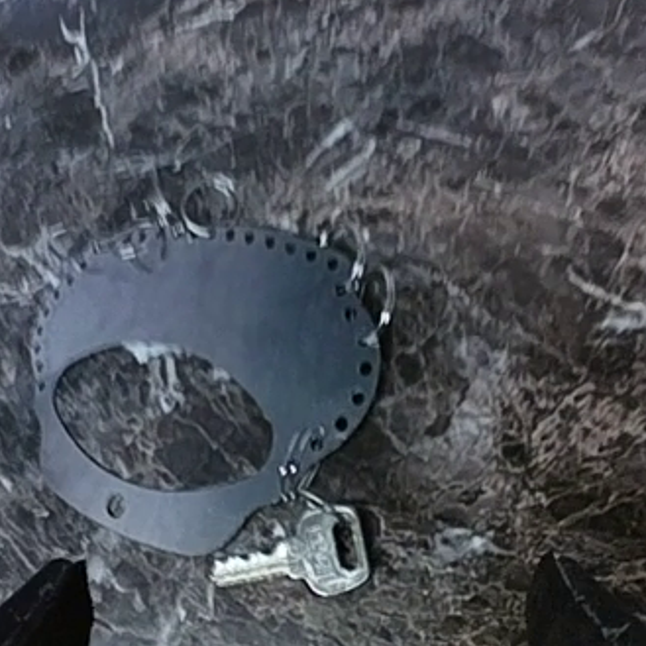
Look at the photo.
- Would the tool's pointing direction hit within 3 centimeters of the small metal key? (Y/N)
= N
